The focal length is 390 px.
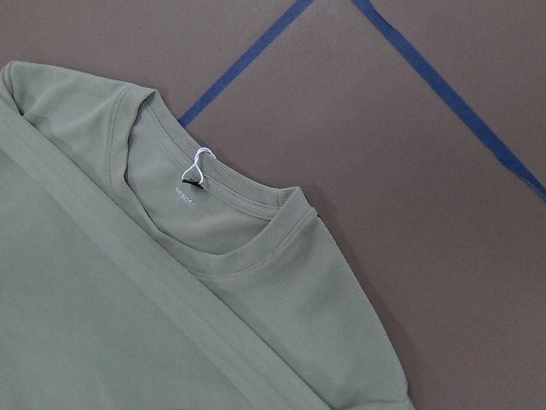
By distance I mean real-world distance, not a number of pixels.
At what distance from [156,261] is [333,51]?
23.1 centimetres

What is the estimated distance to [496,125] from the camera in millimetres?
274

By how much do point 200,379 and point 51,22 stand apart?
1.212 feet

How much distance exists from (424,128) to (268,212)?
13.3 centimetres

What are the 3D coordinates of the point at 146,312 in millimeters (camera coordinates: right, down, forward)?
(-114, 97, 353)

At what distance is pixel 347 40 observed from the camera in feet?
1.003

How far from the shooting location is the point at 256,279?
0.322m

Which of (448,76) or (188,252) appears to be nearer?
(448,76)

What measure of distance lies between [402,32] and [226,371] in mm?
303

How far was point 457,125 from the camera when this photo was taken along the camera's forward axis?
28.2cm

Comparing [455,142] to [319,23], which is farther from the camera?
[319,23]

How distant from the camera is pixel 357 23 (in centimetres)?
30.3

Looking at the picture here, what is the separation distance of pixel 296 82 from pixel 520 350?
25.3cm

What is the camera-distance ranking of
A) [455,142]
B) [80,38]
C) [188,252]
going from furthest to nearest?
[80,38], [188,252], [455,142]

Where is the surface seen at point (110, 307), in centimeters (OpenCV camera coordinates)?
(-15.1, 9.5, 36.3)

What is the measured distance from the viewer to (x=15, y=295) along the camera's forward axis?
15.76 inches

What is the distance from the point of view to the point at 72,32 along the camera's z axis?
0.380 meters

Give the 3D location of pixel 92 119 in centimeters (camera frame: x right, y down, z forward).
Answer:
(-17.1, -8.0, 37.1)

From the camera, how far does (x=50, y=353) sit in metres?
0.385

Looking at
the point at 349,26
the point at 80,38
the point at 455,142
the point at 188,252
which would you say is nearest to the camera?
the point at 455,142

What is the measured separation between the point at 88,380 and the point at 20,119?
268 millimetres

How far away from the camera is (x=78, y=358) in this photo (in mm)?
375
